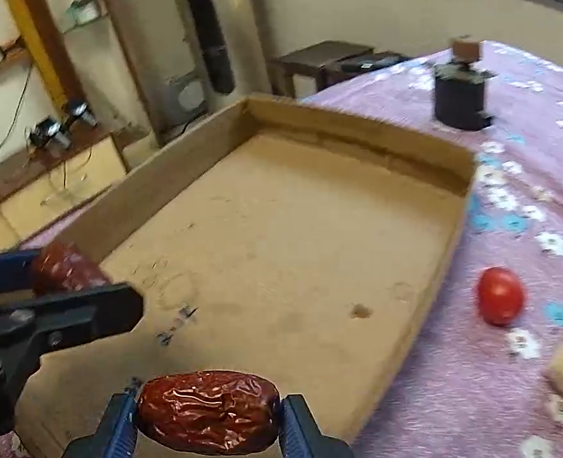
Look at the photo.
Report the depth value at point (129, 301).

Roughly 130 mm from the viewpoint.

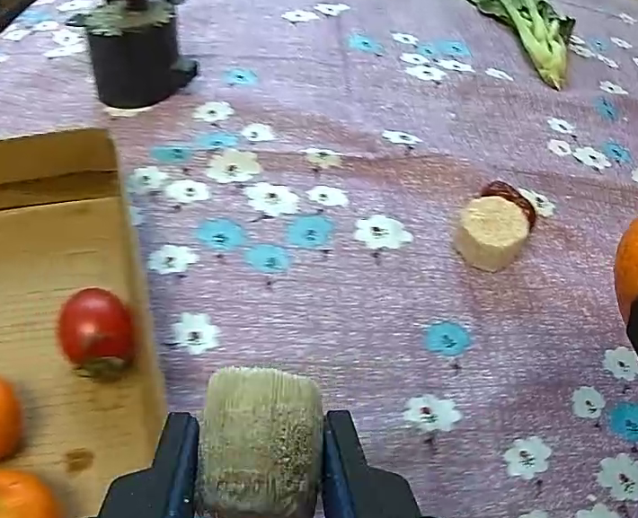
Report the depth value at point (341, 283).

Roughly 243 mm from the viewpoint.

